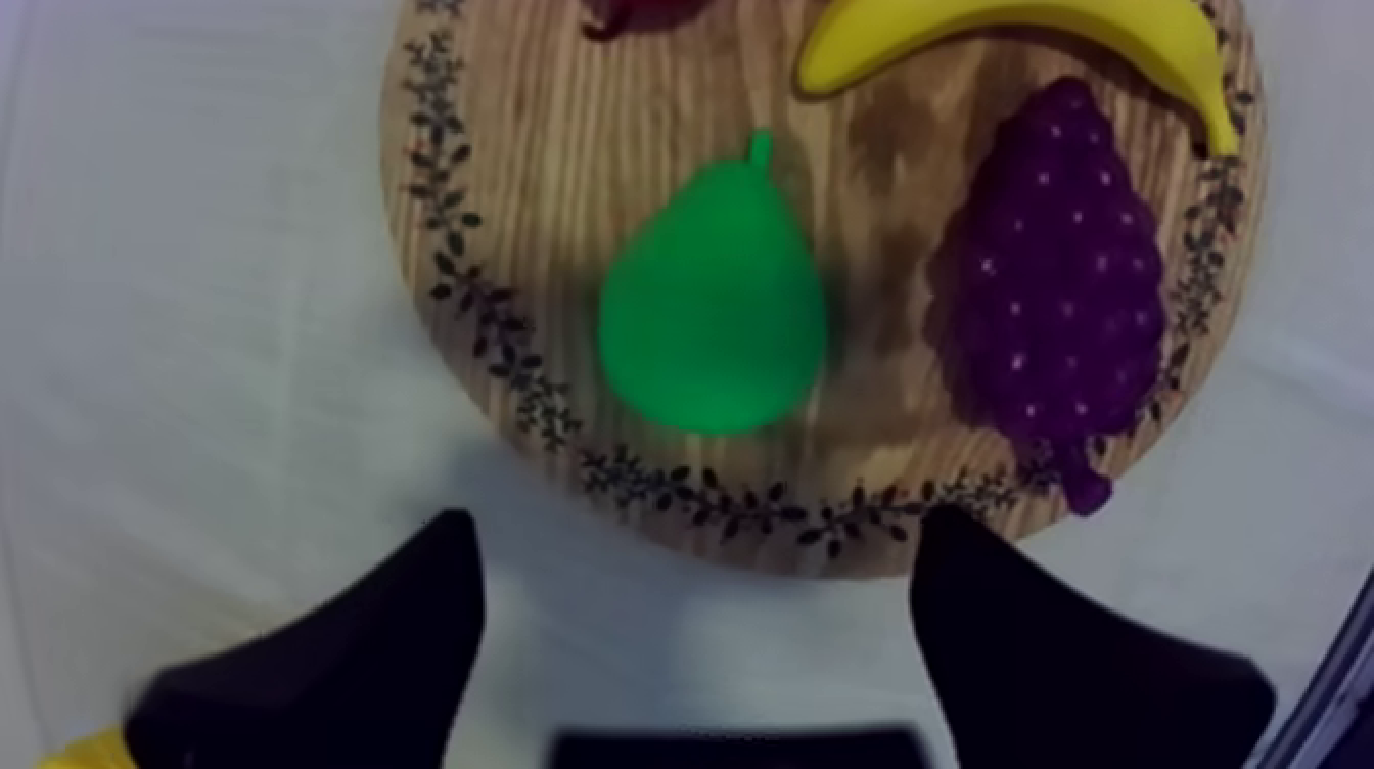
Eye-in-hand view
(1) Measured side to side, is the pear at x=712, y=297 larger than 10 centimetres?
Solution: No.
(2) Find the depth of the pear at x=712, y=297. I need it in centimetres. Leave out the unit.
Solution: 21.9
